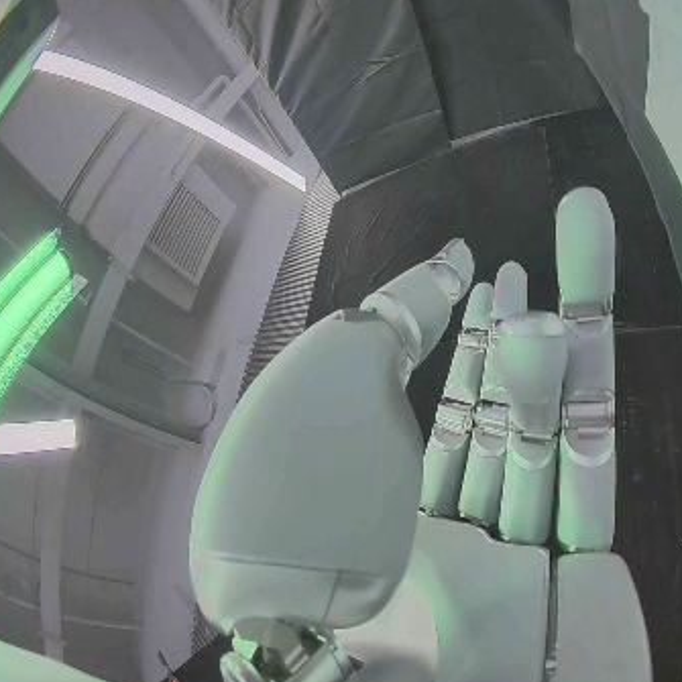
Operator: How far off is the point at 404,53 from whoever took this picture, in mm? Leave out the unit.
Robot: 847
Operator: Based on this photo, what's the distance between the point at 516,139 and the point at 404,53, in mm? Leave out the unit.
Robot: 515
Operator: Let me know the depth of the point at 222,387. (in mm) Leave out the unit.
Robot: 1472
